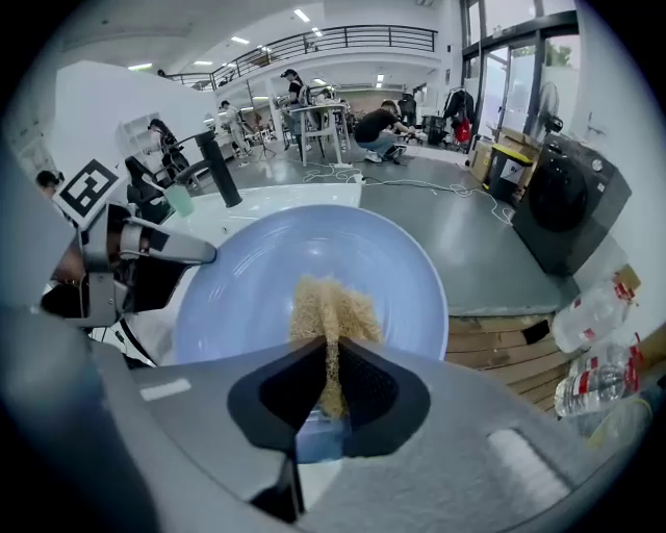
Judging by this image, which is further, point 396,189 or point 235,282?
point 396,189

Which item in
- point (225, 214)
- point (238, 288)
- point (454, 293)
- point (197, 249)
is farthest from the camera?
point (454, 293)

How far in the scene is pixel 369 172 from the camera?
5.228 ft

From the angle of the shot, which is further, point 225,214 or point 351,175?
point 351,175

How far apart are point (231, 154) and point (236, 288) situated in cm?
541.3

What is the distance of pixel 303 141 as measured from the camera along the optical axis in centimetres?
167.3

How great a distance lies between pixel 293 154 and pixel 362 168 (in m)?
1.59

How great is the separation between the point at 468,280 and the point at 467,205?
86.7 cm

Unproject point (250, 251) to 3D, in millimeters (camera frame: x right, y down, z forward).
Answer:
(-110, -12, 197)

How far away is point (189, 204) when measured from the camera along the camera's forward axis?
1.166 ft

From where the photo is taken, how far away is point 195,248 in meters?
0.13

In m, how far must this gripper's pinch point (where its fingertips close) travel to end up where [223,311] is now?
0.13

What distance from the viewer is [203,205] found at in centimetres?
37.2

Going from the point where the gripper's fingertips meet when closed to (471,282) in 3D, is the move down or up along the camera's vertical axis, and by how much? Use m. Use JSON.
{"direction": "down", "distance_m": 0.064}

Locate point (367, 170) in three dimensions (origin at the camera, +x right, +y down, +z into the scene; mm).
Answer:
(414, -1035, 1640)

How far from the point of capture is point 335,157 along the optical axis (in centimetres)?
200.3

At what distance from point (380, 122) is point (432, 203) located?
3.887 ft

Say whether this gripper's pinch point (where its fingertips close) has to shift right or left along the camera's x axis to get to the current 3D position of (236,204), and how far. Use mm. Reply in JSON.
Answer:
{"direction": "left", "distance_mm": 223}

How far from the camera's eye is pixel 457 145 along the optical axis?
94.04 inches

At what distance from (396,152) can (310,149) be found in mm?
1564

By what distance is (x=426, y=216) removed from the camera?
1.03 meters

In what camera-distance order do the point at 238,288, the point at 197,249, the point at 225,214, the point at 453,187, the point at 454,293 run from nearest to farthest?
the point at 197,249 < the point at 238,288 < the point at 225,214 < the point at 454,293 < the point at 453,187

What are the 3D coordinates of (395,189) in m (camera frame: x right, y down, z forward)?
(0.583, -0.639, 1.302)

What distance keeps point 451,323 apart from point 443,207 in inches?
37.08

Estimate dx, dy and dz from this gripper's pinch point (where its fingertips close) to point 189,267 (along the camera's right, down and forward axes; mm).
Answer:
(-149, -45, 31)

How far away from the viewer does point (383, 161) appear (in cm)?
182.0

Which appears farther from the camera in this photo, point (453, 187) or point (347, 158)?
point (347, 158)
